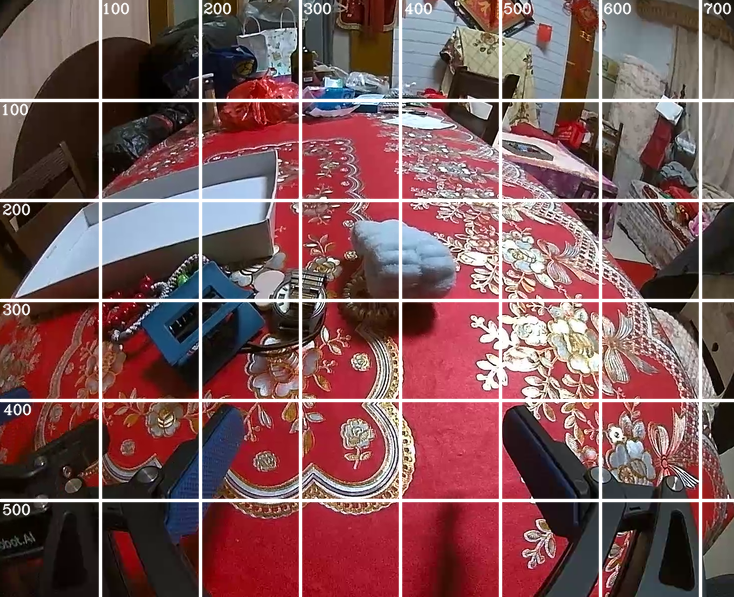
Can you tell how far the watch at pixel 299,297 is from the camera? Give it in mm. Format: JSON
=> {"value_mm": 182}
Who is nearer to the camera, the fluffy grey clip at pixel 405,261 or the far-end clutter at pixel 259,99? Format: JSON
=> {"value": "fluffy grey clip"}
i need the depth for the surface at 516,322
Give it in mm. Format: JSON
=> {"value_mm": 202}
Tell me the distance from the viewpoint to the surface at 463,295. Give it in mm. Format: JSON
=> {"value_mm": 220}
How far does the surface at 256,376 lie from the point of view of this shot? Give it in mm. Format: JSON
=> {"value_mm": 170}
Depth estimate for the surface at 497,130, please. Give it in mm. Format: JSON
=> {"value_mm": 663}
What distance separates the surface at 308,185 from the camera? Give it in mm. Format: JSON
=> {"value_mm": 361}
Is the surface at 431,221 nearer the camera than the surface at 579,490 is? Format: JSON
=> {"value": false}
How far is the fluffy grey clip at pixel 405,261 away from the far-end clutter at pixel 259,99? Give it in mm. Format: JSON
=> {"value_mm": 729}
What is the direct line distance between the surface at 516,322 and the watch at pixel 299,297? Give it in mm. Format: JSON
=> {"value_mm": 148}
